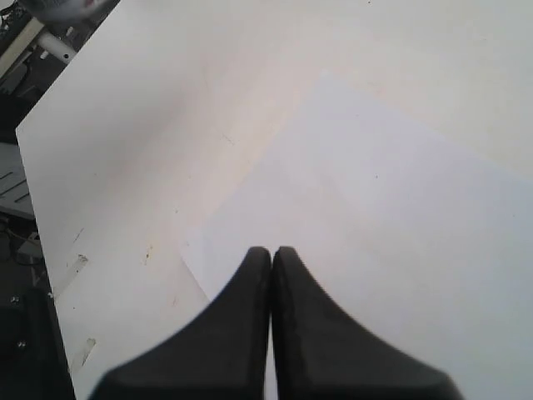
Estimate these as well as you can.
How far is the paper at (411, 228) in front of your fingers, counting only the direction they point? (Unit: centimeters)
Around 17.0 cm to go.
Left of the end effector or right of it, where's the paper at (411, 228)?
Pretty sure it's right.
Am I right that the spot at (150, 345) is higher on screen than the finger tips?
No.
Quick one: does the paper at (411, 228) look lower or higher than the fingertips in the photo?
In the photo, the paper at (411, 228) appears higher than the fingertips.
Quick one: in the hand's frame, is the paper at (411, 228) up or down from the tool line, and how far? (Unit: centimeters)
You'd move 6.3 cm down.
